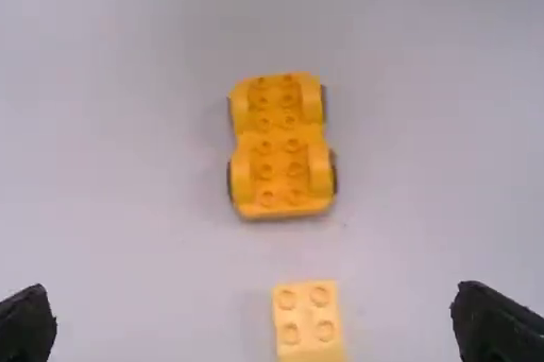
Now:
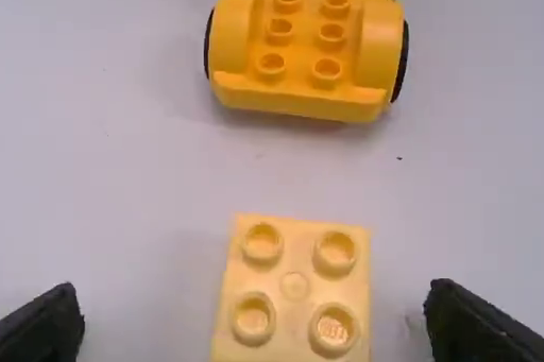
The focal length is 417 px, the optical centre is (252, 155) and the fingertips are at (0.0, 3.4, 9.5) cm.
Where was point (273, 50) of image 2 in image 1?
[266, 186]
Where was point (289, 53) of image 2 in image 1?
[274, 185]
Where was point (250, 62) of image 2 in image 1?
[256, 197]
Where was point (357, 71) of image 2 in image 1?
[311, 189]
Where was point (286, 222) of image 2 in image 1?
[294, 286]
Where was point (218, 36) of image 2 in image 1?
[236, 184]
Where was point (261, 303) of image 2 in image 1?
[292, 326]
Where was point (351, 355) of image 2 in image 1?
[334, 339]
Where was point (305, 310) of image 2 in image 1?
[312, 325]
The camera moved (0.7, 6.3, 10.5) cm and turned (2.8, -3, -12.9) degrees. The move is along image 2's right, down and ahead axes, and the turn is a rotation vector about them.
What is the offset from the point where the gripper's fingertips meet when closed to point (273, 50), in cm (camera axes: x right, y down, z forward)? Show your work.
Same point in image 1: (266, 186)
Lens distortion: small
Without the rotation = (266, 186) rotated by (-2.8, 3, 12.9) degrees = (278, 211)
Shift in y = 211 − 50 = 161 px
Pixels from centre = 211 − 155 = 56 px
Depth = (focal length × move down − pixels from centre × move ahead) / shift = (417 × 6.3 − 56 × 10.5) / 161 = (2627.1 − 588) / 161 = 2039.1 / 161 = 12.7 cm
Right of the camera = (x − centre x) × depth / focal length = (273 − 252) × 12.7 / 417 = 0.6 cm
Down from the camera = (y − centre y) × depth / focal length = (50 − 155) × 12.7 / 417 = -3.2 cm
From the fingertips = (right, down, depth) − fingertips = (0.6, -3.2, 12.7) − (0.0, 3.4, 9.5) = (0.6, -6.6, 3.2) cm
Would the fingertips close on that exact spot? no
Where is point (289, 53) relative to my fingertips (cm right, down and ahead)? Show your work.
Same point in image 1: (274, 185)
Lens distortion: small
Without the rotation = (274, 185) rotated by (-2.8, 3, 12.9) degrees = (286, 212)
Shift in y = 212 − 53 = 159 px
Pixels from centre = 212 − 155 = 57 px
Depth = (focal length × move down − pixels from centre × move ahead) / shift = (417 × 6.3 − 57 × 10.5) / 159 = (2627.1 − 598.5) / 159 = 2028.6 / 159 = 12.8 cm
Right of the camera = (x − centre x) × depth / focal length = (289 − 252) × 12.8 / 417 = 1.1 cm
Down from the camera = (y − centre y) × depth / focal length = (53 − 155) × 12.8 / 417 = -3.1 cm
From the fingertips = (right, down, depth) − fingertips = (1.1, -3.1, 12.8) − (0.0, 3.4, 9.5) = (1.1, -6.5, 3.3) cm
Would the fingertips close on that exact spot? no
